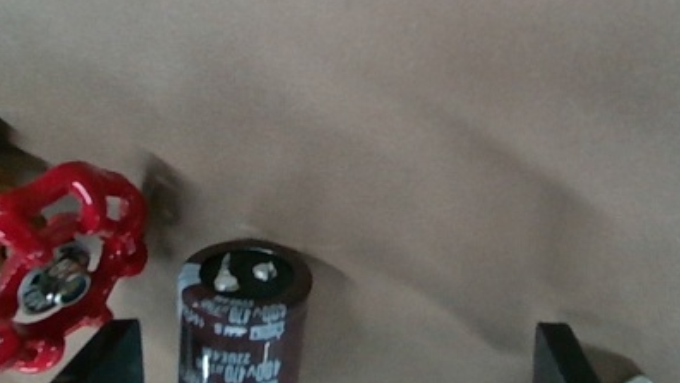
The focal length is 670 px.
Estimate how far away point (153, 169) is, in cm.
16.7
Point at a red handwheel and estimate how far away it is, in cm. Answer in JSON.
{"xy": [31, 261], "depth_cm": 13.2}
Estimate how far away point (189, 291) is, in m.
0.145
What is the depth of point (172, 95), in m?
0.159
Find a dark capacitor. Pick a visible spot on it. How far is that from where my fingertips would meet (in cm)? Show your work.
Where the fingertips would meet: at (338, 358), depth ≈ 16.4 cm
Dark capacitor: at (242, 375), depth ≈ 14.5 cm
Ahead = object depth - fingertip depth = 14.5 - 16.4 = -1.9 cm
Right of the fingertips ≈ -2.0 cm
Down from the fingertips ≈ -0.4 cm
Distance = √(ahead² + right² + down²) = √((-1.9)² + (-2.0)² + (-0.4)²) = 2.8 cm
